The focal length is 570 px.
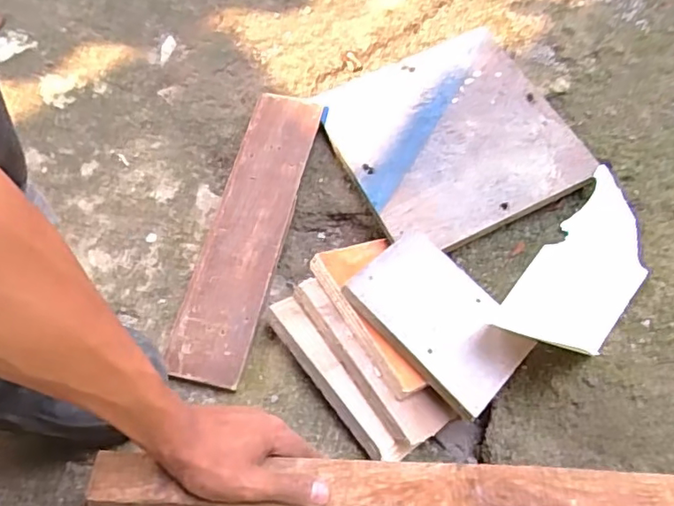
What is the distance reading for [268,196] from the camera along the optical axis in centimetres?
63.5

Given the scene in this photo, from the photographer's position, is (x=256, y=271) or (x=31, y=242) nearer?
(x=31, y=242)

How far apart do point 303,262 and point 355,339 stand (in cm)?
13.4

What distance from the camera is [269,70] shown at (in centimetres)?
75.5

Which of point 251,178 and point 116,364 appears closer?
point 116,364

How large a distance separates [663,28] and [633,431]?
54.6 cm

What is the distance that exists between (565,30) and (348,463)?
0.641m

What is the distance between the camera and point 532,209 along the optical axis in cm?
63.4

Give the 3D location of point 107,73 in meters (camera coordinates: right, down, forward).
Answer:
(-0.308, -0.240, 0.764)

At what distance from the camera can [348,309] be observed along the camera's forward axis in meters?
0.555

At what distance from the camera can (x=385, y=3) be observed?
81.1 cm

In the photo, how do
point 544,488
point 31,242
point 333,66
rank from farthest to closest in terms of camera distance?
point 333,66
point 544,488
point 31,242

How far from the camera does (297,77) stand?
74.2 cm

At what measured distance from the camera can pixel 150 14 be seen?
0.817 m

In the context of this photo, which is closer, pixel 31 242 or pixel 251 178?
pixel 31 242

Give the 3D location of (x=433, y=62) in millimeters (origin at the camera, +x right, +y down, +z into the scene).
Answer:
(123, -241, 723)

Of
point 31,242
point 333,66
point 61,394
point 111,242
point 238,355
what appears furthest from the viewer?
point 333,66

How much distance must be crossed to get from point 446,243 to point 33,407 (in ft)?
1.361

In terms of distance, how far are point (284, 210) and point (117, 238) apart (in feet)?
0.629

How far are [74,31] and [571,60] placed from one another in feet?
2.235

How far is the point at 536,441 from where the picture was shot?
53.5 centimetres

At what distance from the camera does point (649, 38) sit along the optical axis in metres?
0.758

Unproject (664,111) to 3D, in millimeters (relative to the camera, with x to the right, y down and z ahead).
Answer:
(407, -176, 708)
